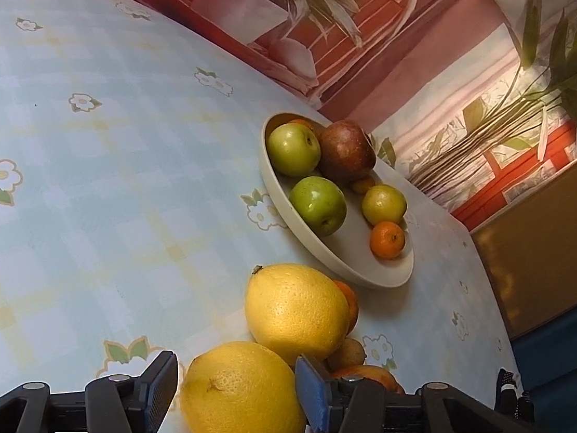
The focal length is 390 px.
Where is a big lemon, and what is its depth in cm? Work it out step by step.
Position in the image: (295, 307)
Opposite edges: (250, 278), (340, 344)
Apparent size = sqrt((340 - 250)^2 + (344 - 278)^2) = 112 px
Real size: about 6.0 cm
Distance from the camera = focal length * real size / apparent size = 390 * 6.0 / 112 = 20.9 cm
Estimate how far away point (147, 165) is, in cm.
25.3
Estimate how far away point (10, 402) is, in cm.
8.3
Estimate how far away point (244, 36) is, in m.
0.513
